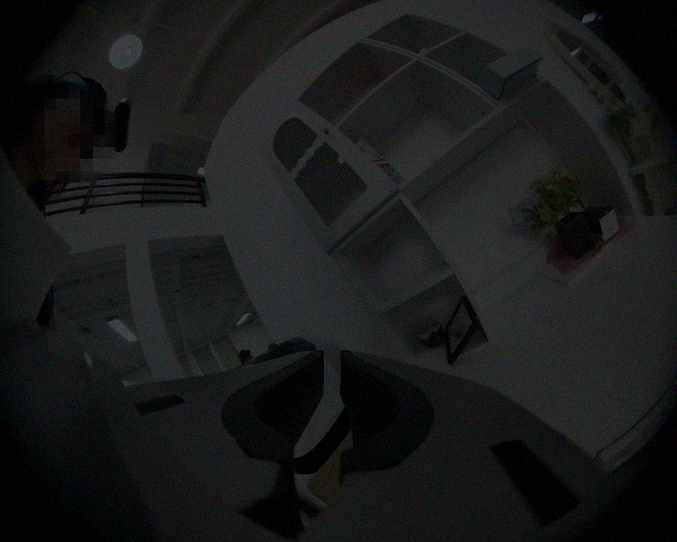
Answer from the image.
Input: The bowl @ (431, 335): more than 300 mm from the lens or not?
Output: Yes.
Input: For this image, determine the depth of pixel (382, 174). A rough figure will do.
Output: 399 mm.
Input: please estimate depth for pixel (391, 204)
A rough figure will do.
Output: 420 mm.
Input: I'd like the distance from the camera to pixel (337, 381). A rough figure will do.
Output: 710 mm.
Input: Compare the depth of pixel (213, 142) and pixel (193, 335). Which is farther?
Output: Pixel (193, 335).
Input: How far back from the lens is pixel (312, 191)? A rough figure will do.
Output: 531 mm.
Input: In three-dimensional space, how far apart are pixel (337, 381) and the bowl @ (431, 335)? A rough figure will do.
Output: 512 mm.
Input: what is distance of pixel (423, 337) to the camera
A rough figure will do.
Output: 517 mm.
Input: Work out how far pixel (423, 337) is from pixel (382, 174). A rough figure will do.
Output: 561 mm.
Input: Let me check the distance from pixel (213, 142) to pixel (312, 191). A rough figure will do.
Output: 2503 mm.
